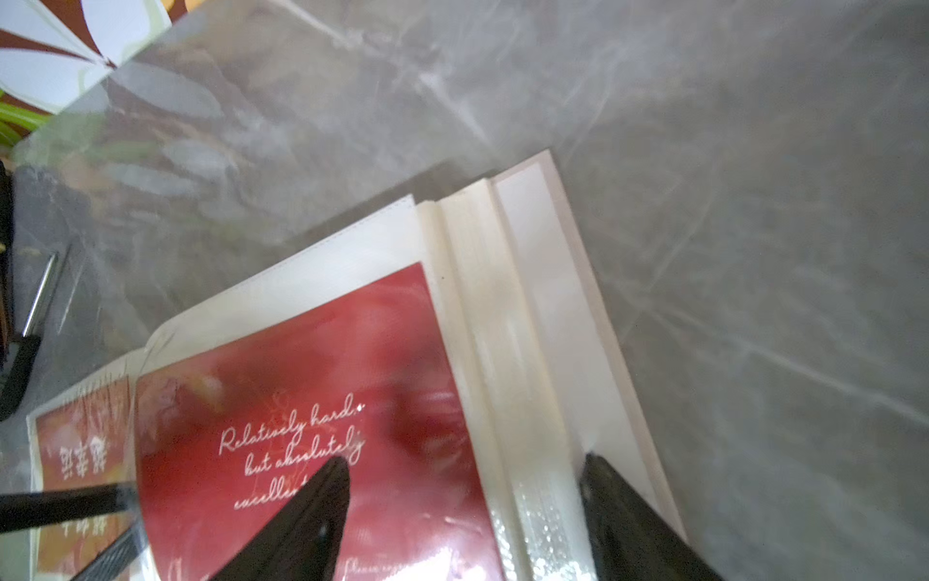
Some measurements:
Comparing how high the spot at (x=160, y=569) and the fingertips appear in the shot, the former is lower.
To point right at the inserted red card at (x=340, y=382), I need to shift 45 mm to the left and 7 mm up.
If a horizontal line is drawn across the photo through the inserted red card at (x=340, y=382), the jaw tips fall below it.
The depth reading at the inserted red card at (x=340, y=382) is 118 mm.
